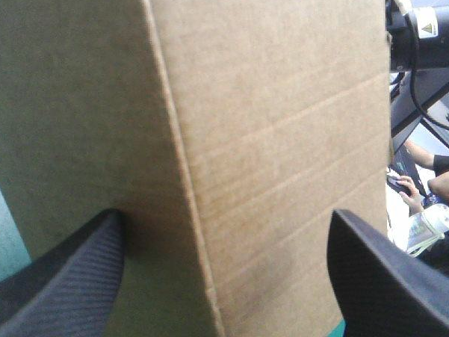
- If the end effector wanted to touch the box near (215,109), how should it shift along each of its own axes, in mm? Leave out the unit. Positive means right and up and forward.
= (-5, 42, 2)
